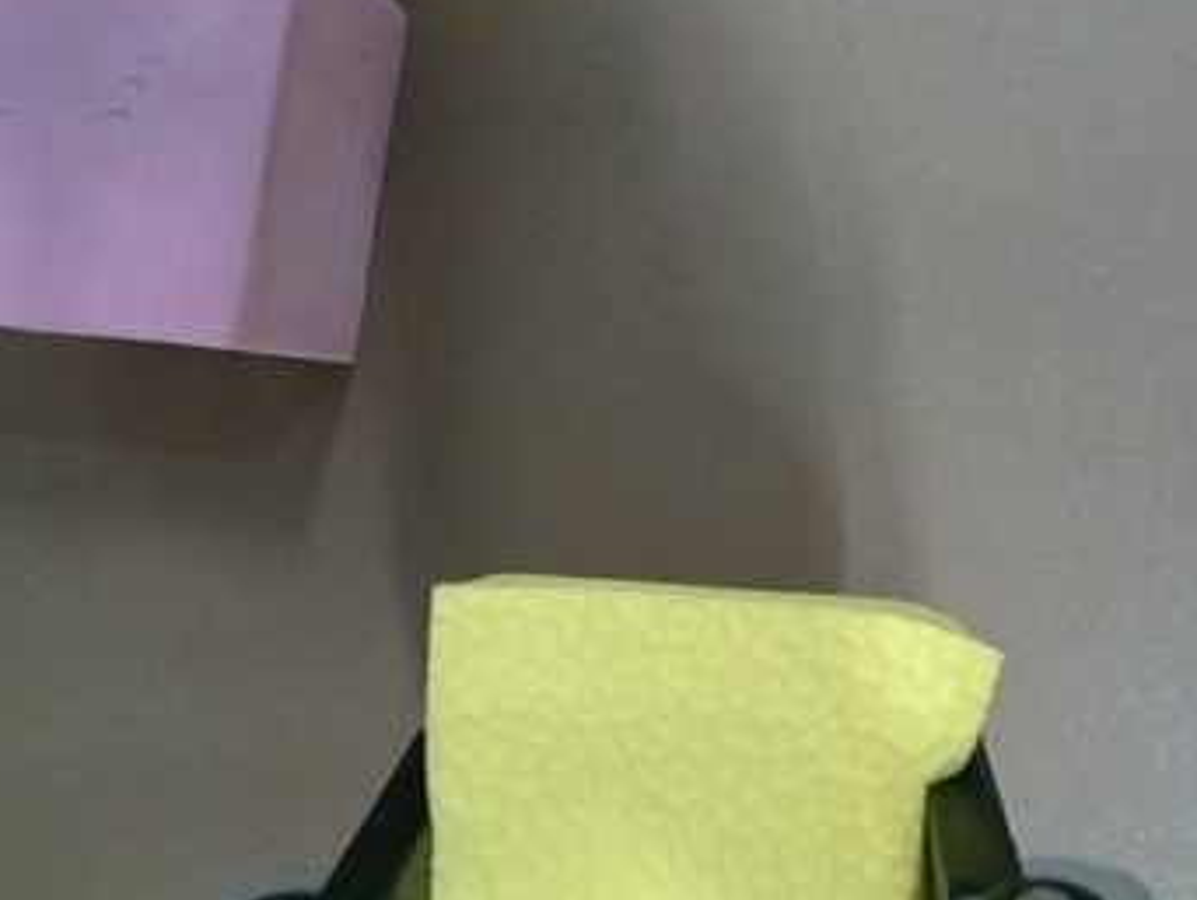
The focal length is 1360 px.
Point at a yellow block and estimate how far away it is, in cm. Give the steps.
Location: (684, 775)
Endpoints: (434, 854), (917, 877)
Apparent span = √((917 − 434)² + (877 − 854)²) = 484 px
True span ≈ 4.8 cm
Distance from the camera = focal length × true span / apparent span = 1360 × 4.8 / 484 = 13.5 cm
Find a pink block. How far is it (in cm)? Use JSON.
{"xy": [117, 82], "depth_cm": 17.6}
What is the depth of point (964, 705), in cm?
13.8
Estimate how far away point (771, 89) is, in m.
0.235
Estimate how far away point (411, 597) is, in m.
0.227
